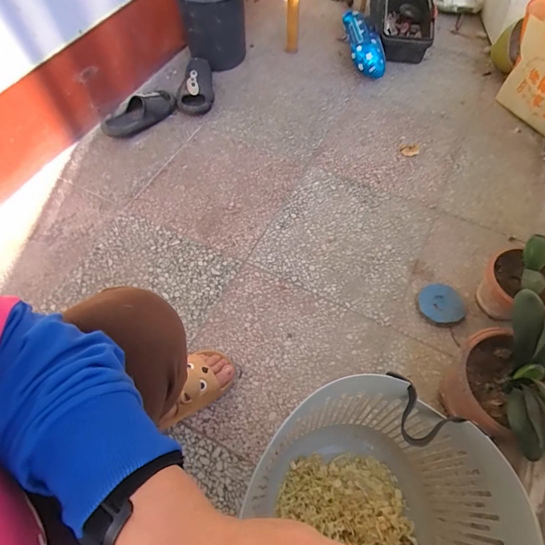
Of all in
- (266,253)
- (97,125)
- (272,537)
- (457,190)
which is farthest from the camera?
(97,125)

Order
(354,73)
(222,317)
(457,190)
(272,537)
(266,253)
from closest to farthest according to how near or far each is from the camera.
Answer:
(272,537) < (222,317) < (266,253) < (457,190) < (354,73)

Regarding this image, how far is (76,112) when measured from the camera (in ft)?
3.684

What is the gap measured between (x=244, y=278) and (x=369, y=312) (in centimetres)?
33.0

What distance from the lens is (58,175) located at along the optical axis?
1.106 m

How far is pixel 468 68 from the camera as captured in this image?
141.3 cm

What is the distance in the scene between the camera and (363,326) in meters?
0.868

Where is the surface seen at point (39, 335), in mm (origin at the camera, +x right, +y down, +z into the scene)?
(-176, 47, 272)

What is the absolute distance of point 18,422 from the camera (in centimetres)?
24.3

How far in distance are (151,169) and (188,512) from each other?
3.535 ft

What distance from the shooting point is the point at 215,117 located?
128.3cm

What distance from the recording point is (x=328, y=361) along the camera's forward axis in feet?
2.702

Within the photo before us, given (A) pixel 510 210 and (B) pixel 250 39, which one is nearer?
(A) pixel 510 210

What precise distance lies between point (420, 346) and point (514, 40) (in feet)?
4.208

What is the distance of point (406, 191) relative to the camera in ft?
3.592

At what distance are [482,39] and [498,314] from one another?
4.431 ft

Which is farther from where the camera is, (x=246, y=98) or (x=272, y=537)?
(x=246, y=98)

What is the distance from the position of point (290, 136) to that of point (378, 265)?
574mm

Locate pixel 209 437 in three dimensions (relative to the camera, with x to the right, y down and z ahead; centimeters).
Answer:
(-13.3, 35.1, 76.4)

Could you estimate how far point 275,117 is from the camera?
4.168ft

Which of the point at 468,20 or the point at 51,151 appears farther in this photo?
the point at 468,20

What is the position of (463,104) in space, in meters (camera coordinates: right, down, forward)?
(0.689, -0.607, 1.299)

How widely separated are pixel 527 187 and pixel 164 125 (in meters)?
1.171
